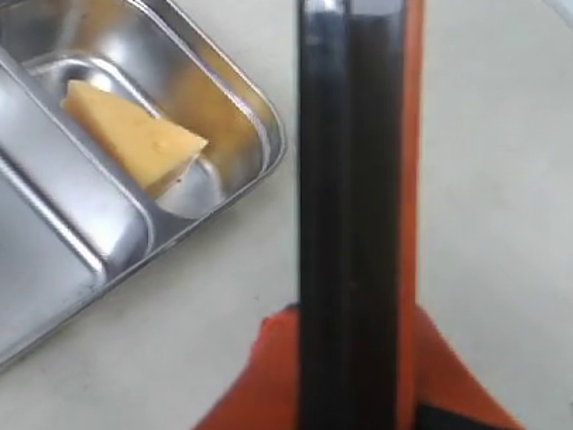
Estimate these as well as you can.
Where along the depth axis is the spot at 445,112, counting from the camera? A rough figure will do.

Close to 51 cm.

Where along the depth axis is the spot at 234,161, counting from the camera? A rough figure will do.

Close to 37 cm.

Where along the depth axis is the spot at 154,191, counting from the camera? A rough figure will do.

Close to 34 cm.

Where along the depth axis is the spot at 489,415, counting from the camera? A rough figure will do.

Close to 8 cm.

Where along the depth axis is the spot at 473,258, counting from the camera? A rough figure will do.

Close to 44 cm.

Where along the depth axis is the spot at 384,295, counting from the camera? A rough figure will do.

Close to 7 cm.

